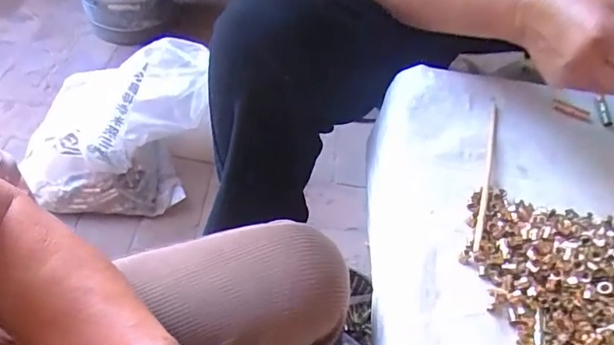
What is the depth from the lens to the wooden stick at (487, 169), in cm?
47.9
